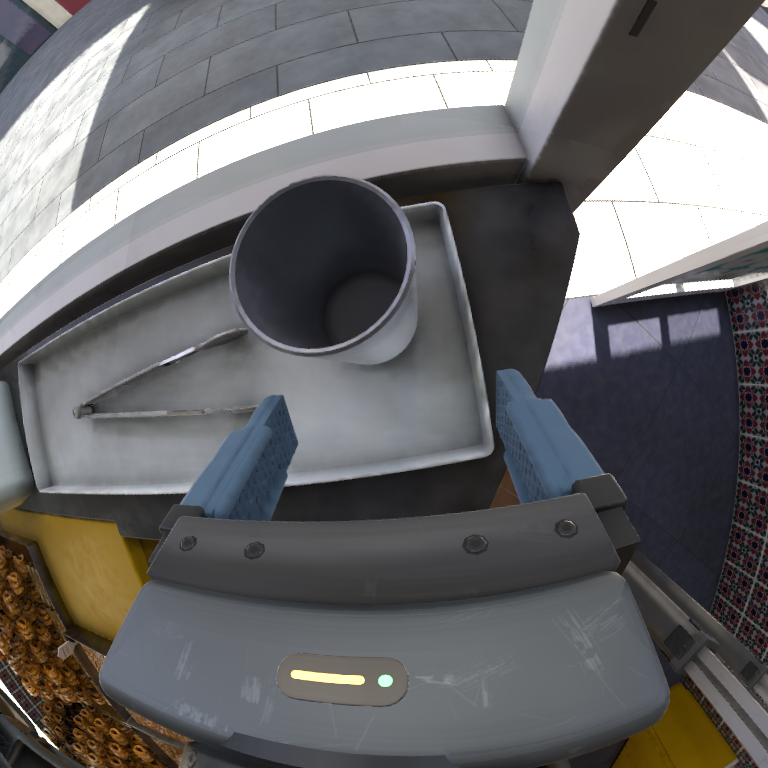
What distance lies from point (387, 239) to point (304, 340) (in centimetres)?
7.4

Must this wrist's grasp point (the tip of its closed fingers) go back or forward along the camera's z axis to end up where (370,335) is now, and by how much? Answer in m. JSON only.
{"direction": "back", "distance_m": 0.026}

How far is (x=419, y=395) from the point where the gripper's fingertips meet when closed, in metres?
0.13

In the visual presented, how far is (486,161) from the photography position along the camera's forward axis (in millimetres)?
243

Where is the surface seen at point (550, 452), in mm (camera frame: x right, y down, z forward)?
(48, 20, 89)

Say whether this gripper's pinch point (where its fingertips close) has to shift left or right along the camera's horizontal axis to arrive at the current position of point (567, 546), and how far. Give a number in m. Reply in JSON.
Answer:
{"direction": "right", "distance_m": 0.030}

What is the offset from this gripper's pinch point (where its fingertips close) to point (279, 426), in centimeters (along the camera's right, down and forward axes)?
(-4.9, 0.7, -1.0)

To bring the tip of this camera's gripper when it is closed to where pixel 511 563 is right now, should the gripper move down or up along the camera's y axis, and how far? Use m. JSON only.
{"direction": "down", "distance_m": 0.019}

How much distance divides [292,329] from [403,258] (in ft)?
0.24

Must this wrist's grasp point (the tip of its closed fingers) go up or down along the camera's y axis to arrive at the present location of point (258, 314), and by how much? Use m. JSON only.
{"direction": "up", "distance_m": 0.044}

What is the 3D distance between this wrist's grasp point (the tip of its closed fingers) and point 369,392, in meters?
0.13

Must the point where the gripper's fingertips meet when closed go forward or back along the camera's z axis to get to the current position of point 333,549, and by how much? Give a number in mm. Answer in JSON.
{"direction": "back", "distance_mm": 94}

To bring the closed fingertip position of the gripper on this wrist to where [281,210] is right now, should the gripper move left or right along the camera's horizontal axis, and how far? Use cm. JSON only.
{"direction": "left", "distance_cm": 5.1}

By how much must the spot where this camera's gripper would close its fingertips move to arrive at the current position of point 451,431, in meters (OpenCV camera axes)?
(0.052, 0.027, 0.122)

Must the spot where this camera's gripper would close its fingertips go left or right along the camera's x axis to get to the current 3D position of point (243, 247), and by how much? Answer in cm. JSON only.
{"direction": "left", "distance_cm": 6.6}

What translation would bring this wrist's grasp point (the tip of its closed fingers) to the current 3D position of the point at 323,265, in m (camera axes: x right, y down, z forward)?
(-0.045, -0.094, 0.071)

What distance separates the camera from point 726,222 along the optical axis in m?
0.99

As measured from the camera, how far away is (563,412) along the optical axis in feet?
3.73

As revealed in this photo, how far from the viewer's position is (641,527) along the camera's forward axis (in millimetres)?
1107

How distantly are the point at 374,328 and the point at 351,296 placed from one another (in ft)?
0.53
